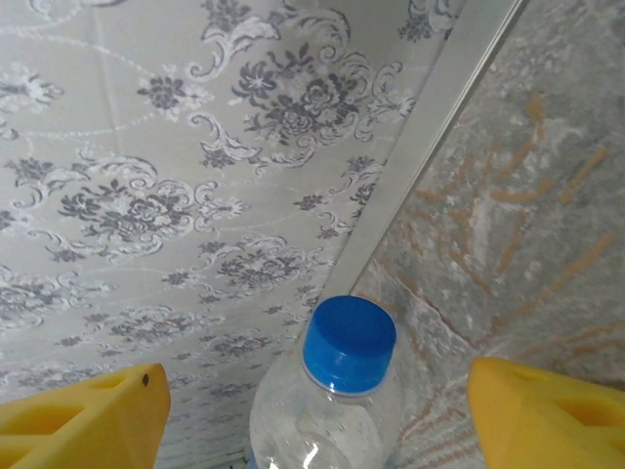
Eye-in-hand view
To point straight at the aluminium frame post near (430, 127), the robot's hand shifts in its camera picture up.
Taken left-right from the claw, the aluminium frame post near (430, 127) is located 42 millimetres to the right.
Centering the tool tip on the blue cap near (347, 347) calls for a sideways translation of 9 millimetres to the right.
